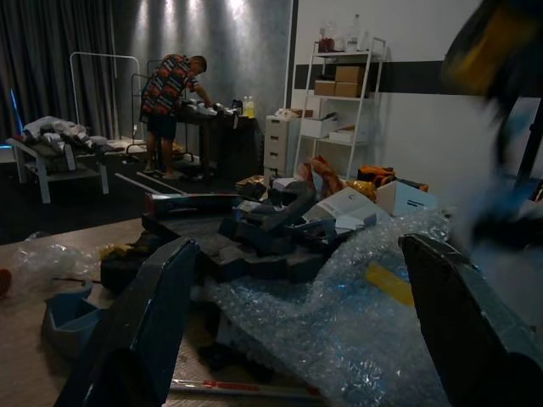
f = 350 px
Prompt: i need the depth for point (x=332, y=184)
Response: I'd estimate 670 mm.

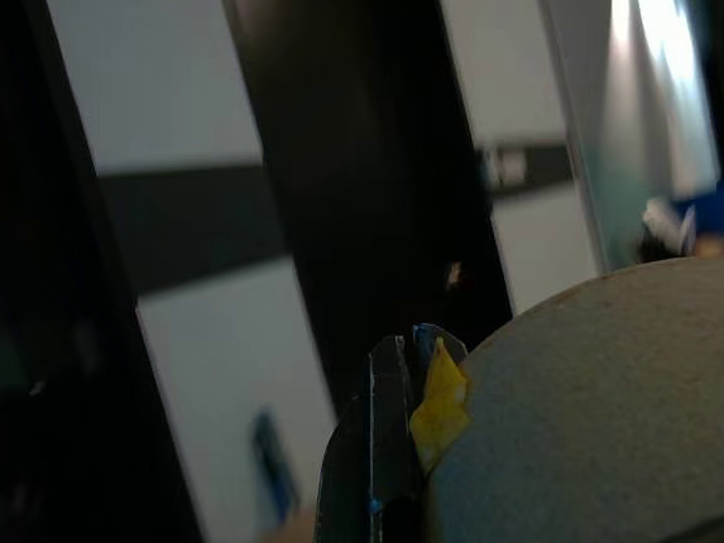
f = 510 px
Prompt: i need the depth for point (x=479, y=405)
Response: I'd estimate 63 mm.

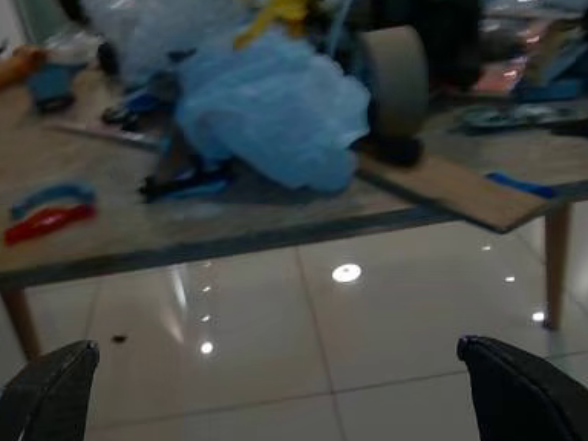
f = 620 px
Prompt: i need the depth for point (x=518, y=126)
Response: I'd estimate 445 mm.

